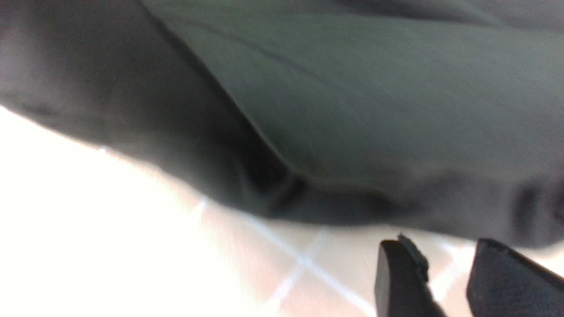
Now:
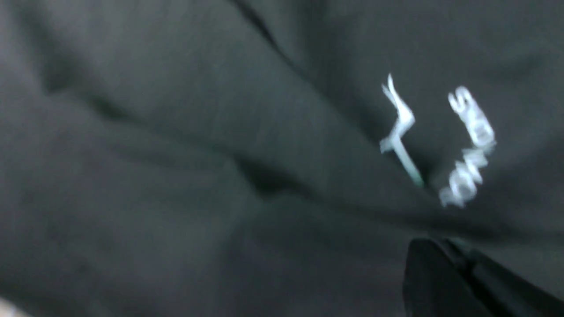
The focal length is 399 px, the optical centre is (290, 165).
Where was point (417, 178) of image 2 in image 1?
out of view
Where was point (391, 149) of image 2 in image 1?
out of view
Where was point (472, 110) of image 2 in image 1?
out of view
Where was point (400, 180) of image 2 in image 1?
out of view
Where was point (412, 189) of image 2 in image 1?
out of view
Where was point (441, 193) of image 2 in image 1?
out of view
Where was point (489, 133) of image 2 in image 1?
out of view
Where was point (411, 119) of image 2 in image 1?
out of view
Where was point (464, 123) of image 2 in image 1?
out of view
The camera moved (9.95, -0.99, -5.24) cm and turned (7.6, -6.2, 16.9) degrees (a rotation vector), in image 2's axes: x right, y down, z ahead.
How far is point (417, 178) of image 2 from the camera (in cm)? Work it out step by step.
Same point in image 1: out of view, so can't triangulate
Depth: about 18.3 cm
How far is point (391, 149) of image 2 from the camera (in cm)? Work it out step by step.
Same point in image 1: out of view, so can't triangulate
Depth: about 18.4 cm
